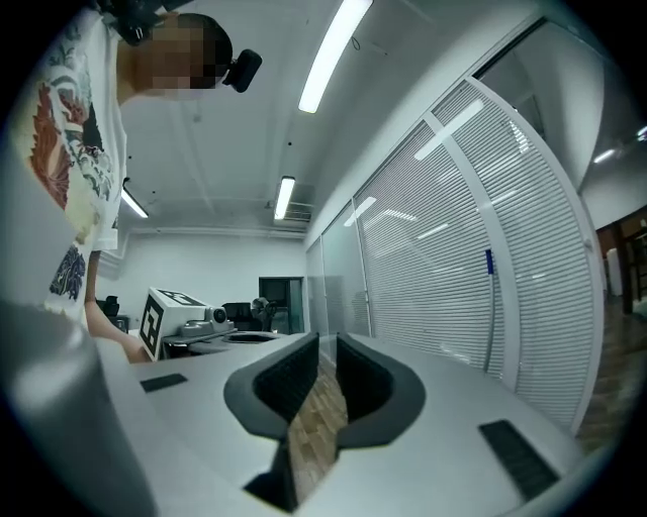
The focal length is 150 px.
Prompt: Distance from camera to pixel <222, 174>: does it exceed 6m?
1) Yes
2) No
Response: 2

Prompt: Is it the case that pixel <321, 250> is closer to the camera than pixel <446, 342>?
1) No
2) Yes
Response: 1

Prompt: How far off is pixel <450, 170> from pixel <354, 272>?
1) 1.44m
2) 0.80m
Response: 1

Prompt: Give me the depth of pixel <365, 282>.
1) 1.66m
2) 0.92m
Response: 1

